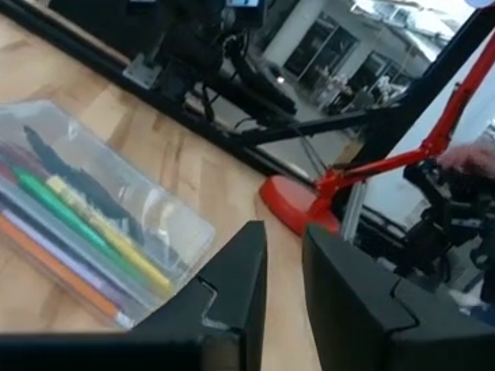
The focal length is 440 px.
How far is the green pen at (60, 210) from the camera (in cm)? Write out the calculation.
True span ≈ 12.2 cm
Edges: (13, 167), (131, 275)
Span in the image = √((131 − 13)² + (275 − 167)²) = 160 px
Depth = focal length × true span ÷ span in the image = 440 × 12.2 ÷ 160 = 33.5 cm
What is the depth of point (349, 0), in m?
3.726
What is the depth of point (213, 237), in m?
0.432
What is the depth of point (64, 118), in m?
0.427
